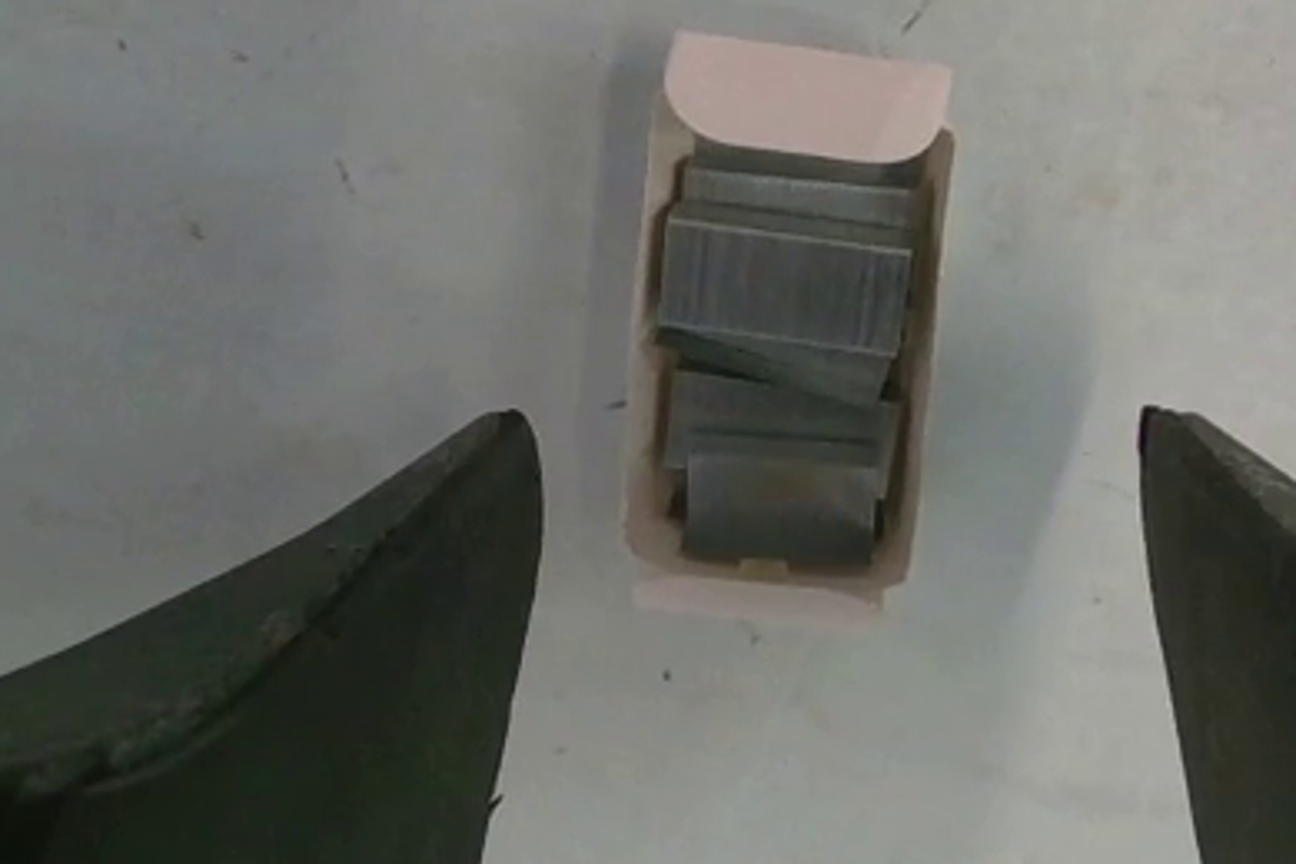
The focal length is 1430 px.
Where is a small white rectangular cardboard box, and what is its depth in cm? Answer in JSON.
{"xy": [769, 98], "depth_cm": 15.1}
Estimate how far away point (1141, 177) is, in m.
0.16
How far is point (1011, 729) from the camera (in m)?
0.18
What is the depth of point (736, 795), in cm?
18.7
